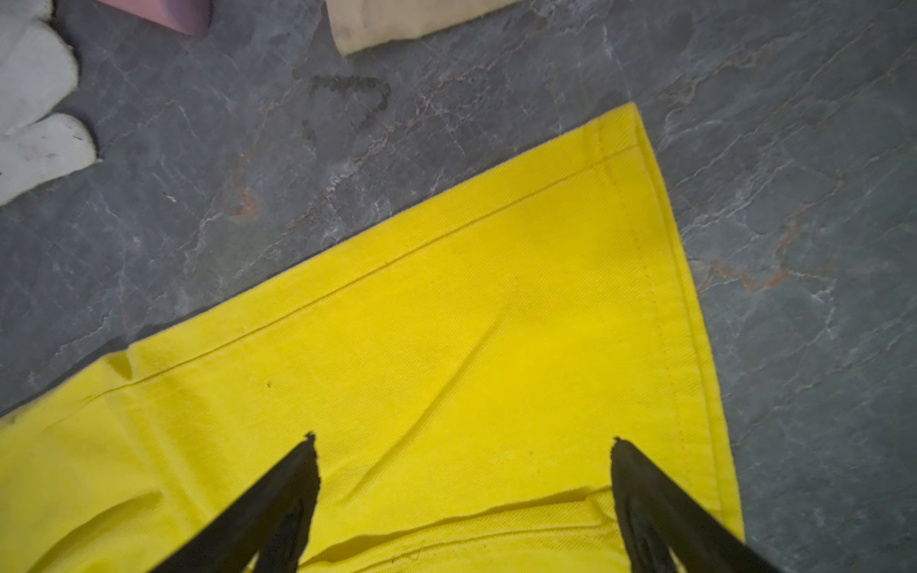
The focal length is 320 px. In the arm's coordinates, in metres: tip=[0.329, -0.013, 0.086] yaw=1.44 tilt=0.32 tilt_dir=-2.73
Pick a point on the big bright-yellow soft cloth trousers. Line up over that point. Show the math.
Big bright-yellow soft cloth trousers: pixel (492, 335)
Spot straight below the gripper: (485, 357)
Gap right in the picture ≈ 0.004 m
Gap up in the picture ≈ 0.012 m
Picture right, in the arm's axes = (cos(yaw), sin(yaw)) = (cos(1.44), sin(1.44)) = (0.130, 0.991)
Picture up, in the arm's axes = (-sin(yaw), cos(yaw)) = (-0.991, 0.130)
Move = gap right × picture right + gap up × picture up = 0.004 × (0.130, 0.991) + 0.012 × (-0.991, 0.130) = (-0.011, 0.006) m
Target = tip + move = (0.329, -0.013) + (-0.011, 0.006) = (0.318, -0.007) m
Length of the move = √((-0.011)² + 0.006²) = 0.013 m
Lined up already (within 0.02 m)? 0.013 < 0.02, so yes
